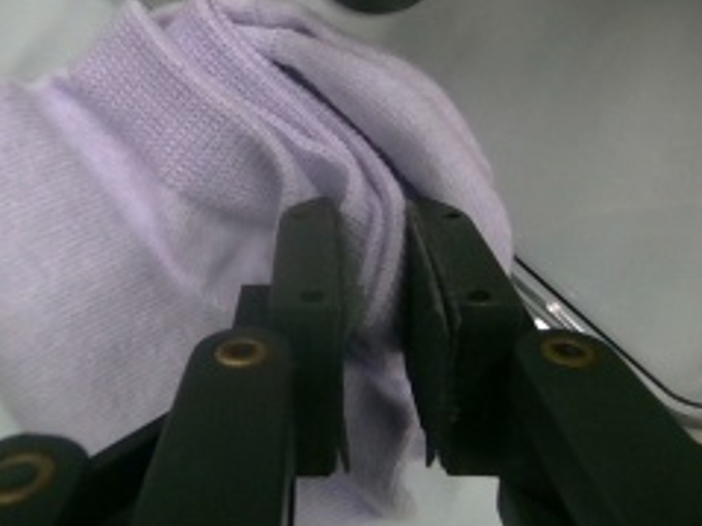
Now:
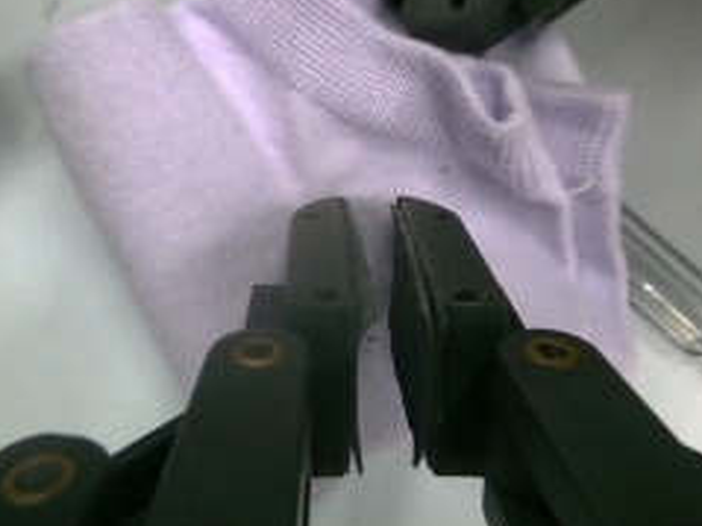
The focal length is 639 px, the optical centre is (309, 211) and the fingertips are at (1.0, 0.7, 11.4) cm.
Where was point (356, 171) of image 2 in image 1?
[236, 256]
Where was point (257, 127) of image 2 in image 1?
[135, 214]
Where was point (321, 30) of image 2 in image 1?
[191, 125]
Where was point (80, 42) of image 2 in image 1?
out of view
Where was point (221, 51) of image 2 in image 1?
[93, 131]
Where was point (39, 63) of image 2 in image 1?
out of view
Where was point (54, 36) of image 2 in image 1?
out of view
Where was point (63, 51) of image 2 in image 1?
out of view
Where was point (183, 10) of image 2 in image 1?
[48, 88]
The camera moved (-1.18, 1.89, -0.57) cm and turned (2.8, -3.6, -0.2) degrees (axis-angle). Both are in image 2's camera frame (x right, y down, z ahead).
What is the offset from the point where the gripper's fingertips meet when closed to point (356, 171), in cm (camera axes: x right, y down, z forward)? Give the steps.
In image 1: (236, 256)
Lens distortion: small
With the camera's turn undone = (236, 256) rotated by (-2.8, 3.6, 0.2) degrees = (276, 287)
Parallax in y = 287 - 171 = 116 px
Pixels from centre = 287 - 211 = 76 px
Depth = (focal length · move down - pixels from centre · move ahead) / parallax = (639 · 1.89 - 76 · (-0.57)) / 116 = (1207.71 - (-43.32)) / 116 = 1251.03 / 116 = 10.8 cm
Right of the camera = (x - centre x) · depth / focal length = (356 - 309) · 10.8 / 639 = 0.8 cm
Down from the camera = (y - centre y) · depth / focal length = (171 - 211) · 10.8 / 639 = -0.7 cm
From the fingertips = (right, down, depth) - fingertips = (0.8, -0.7, 10.8) - (1.0, 0.7, 11.4) = (-0.2, -1.4, -0.6) cm
Between the fingers? maybe
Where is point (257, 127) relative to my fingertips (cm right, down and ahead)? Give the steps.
In image 1: (135, 214)
Lens distortion: small
With the camera's turn undone = (135, 214) rotated by (-2.8, 3.6, 0.2) degrees = (177, 244)
Parallax in y = 244 - 127 = 117 px
Pixels from centre = 244 - 211 = 33 px
Depth = (focal length · move down - pixels from centre · move ahead) / parallax = (639 · 1.89 - 33 · (-0.57)) / 117 = (1207.71 - (-18.81)) / 117 = 1226.52 / 117 = 10.5 cm
Right of the camera = (x - centre x) · depth / focal length = (257 - 309) · 10.5 / 639 = -0.9 cm
Down from the camera = (y - centre y) · depth / focal length = (127 - 211) · 10.5 / 639 = -1.4 cm
From the fingertips = (right, down, depth) - fingertips = (-0.9, -1.4, 10.5) - (1.0, 0.7, 11.4) = (-1.9, -2.1, -0.9) cm
Between the fingers? no
